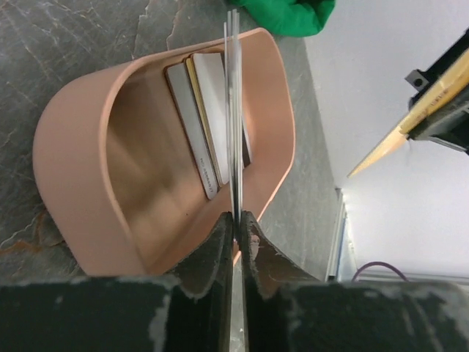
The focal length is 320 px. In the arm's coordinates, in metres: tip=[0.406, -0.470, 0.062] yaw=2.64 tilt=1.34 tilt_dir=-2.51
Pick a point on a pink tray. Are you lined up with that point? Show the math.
Pink tray: pixel (71, 161)
Going straight down, the gripper lands at: (162, 220)
Gap right in the picture ≈ -0.073 m
Gap up in the picture ≈ 0.013 m
Picture right, in the arm's axes = (cos(yaw), sin(yaw)) = (cos(2.64), sin(2.64)) = (-0.877, 0.481)
Picture up, in the arm's axes = (-sin(yaw), cos(yaw)) = (-0.481, -0.877)
Move = gap right × picture right + gap up × picture up = -0.073 × (-0.877, 0.481) + 0.013 × (-0.481, -0.877) = (0.058, -0.047) m
New position = tip + move = (0.406, -0.470) + (0.058, -0.047) = (0.464, -0.517) m
Distance to move = √(0.058² + (-0.047)²) = 0.075 m
Lined up (within 0.02 m)? 0.075 ≥ 0.02, so no
